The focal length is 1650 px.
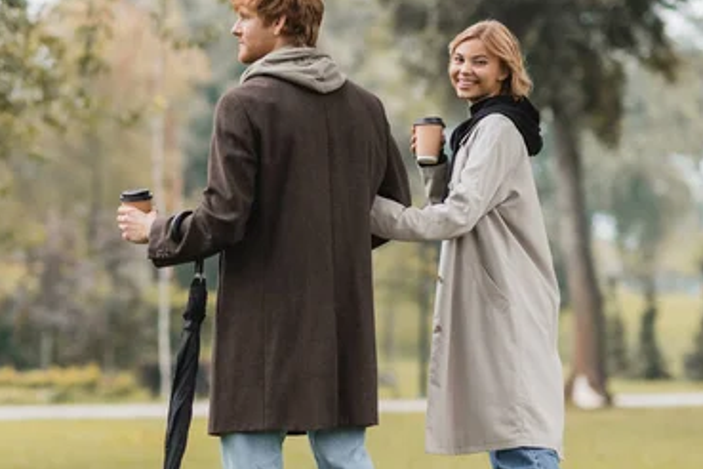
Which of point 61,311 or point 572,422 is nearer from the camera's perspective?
point 572,422

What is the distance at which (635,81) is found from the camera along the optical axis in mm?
47441

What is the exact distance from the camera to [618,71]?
24014 millimetres

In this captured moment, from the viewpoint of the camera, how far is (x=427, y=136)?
517 cm

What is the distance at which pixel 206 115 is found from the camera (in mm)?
46473

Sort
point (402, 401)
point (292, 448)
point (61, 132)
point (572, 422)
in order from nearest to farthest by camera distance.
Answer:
point (61, 132) → point (292, 448) → point (572, 422) → point (402, 401)

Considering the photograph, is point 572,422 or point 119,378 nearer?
point 572,422

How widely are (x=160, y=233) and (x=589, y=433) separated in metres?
15.0

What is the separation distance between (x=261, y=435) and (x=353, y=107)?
0.99m

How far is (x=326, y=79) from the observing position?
4.78 meters

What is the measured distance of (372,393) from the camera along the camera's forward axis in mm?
4820

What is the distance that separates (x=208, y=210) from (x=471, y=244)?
91 cm

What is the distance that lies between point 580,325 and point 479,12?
6.14 metres

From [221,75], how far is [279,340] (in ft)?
139

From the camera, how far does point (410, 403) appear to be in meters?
29.5

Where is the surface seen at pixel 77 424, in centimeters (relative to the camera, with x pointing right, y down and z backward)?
(-383, 265, -2289)

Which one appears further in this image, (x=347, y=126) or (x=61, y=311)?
(x=61, y=311)

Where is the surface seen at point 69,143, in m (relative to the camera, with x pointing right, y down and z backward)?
(-6.71, -2.15, -39.13)

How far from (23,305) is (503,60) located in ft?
92.9

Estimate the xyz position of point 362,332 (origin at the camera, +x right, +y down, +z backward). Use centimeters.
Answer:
(3, 29, -482)

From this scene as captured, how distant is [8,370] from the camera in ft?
106

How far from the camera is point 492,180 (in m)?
5.01

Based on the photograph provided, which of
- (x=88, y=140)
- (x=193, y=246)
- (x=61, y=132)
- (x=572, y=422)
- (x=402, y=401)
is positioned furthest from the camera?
(x=88, y=140)
